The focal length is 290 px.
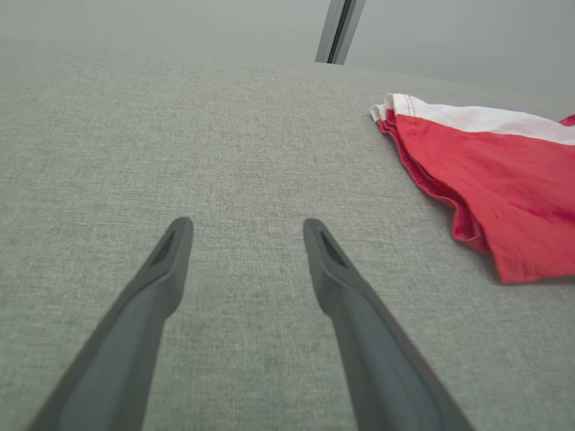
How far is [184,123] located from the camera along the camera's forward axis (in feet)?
0.67

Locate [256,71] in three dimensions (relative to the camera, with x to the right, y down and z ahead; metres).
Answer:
(-0.031, -0.145, 0.289)

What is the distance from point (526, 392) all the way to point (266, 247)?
0.13 m

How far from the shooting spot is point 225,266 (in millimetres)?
138

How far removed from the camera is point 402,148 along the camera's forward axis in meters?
0.22

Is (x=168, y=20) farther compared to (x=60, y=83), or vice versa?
(x=168, y=20)

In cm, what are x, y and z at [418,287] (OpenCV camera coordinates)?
(6.4, 3.6, 15.3)

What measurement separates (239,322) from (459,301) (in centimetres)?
10.8

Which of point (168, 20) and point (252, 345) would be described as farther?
point (168, 20)

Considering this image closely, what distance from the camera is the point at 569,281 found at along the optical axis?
0.18 metres

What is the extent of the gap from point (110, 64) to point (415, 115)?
0.27 metres

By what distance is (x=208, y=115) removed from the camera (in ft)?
0.71

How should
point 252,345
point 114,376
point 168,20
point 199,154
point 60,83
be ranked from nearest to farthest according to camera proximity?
point 114,376, point 252,345, point 199,154, point 60,83, point 168,20

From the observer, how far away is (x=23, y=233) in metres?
0.13

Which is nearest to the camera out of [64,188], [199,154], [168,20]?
[64,188]

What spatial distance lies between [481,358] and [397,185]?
104mm

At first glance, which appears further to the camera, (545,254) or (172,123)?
(172,123)

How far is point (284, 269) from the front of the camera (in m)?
0.14

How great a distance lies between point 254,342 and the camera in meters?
0.12

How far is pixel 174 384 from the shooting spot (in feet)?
0.34

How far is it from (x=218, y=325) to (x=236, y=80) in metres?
0.23

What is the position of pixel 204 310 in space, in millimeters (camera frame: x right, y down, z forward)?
(-36, 41, 123)

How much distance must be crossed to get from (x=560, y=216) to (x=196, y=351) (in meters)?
0.21
